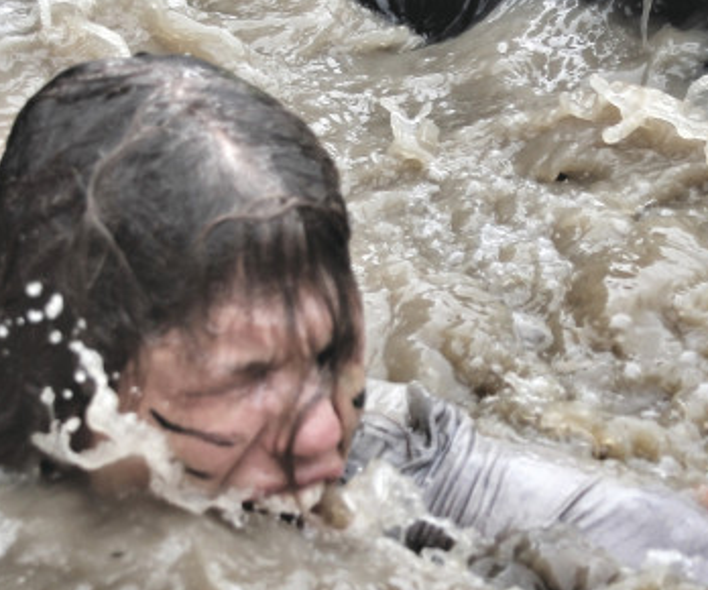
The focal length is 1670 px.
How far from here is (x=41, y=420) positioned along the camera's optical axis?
2294mm

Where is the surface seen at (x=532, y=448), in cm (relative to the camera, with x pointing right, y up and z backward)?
(28, -24, -266)

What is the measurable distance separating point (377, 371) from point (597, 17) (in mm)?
1235

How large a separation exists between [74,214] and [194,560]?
18.8 inches

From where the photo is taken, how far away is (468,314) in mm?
3090

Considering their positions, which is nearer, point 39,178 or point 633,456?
point 39,178

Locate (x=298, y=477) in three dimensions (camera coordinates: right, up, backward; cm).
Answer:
(-7, -24, -225)

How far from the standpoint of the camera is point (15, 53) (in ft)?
12.5

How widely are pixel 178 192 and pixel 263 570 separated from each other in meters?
0.54

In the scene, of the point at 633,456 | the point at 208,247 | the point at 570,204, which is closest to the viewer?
the point at 208,247

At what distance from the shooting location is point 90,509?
230cm

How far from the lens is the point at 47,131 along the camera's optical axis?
2222mm

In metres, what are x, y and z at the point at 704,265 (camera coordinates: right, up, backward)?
(0.68, 0.06, -3.20)

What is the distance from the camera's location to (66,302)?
7.15ft

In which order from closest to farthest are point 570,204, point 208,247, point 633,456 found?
point 208,247 < point 633,456 < point 570,204

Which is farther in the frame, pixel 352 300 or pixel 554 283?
pixel 554 283

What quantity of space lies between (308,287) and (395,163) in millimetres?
1450

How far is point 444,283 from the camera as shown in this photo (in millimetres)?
3179

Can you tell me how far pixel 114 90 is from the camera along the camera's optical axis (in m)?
2.19

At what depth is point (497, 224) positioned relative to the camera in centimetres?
338

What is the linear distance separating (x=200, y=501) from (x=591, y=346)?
1.02m

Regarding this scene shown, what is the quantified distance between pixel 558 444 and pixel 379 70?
1421mm
